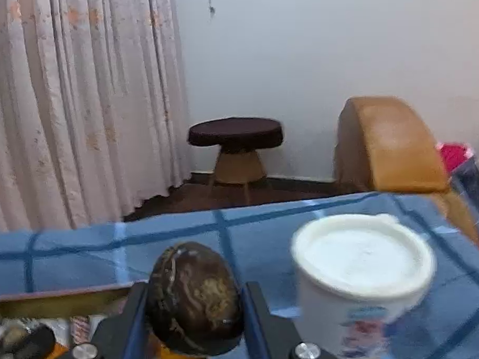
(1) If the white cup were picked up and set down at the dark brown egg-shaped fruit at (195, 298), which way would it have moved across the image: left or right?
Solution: Left
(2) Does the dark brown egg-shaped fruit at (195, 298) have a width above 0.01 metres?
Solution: Yes
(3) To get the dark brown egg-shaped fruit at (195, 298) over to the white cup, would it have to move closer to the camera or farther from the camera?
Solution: Farther
